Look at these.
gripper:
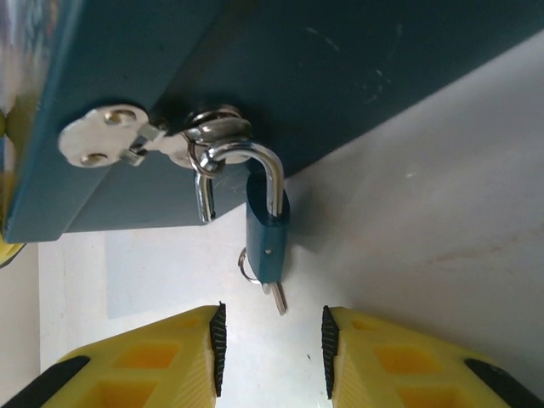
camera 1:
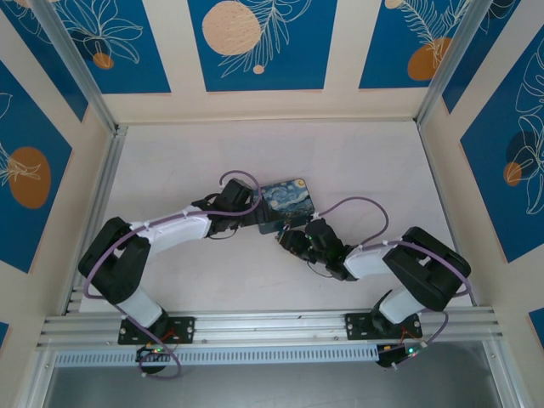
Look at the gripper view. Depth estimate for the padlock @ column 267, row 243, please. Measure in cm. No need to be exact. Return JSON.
{"estimate_cm": 10}
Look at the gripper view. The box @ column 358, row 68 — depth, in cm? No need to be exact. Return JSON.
{"estimate_cm": 6}
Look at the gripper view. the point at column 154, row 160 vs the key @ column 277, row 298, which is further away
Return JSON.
{"estimate": "key @ column 277, row 298"}
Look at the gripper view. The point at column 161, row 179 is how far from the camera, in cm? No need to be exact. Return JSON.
{"estimate_cm": 10}
